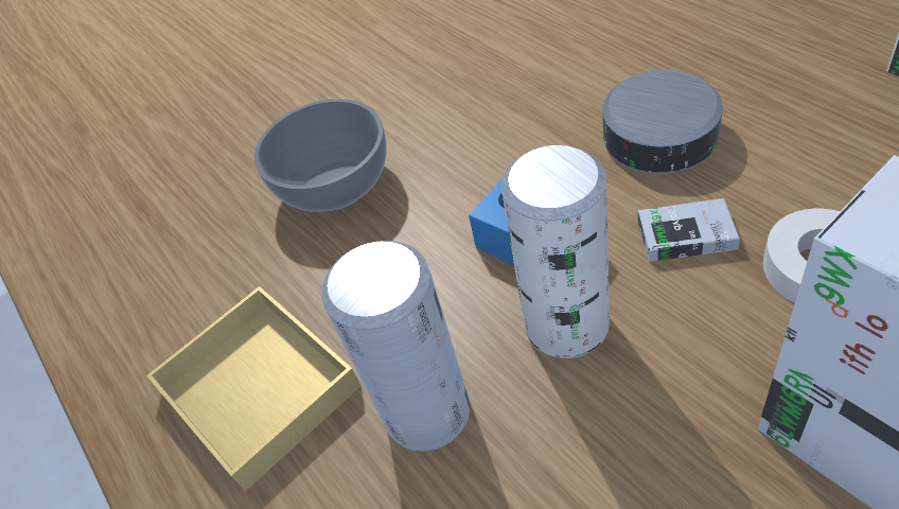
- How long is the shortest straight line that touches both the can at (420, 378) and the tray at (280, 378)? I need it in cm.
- 2.3 cm
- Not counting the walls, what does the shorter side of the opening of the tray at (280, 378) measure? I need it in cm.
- 8.7 cm
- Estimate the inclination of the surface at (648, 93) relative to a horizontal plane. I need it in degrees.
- 0°
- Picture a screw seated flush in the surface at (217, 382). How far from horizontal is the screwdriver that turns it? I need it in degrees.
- 90°
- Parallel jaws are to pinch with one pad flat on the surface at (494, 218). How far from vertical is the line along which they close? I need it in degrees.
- 1°
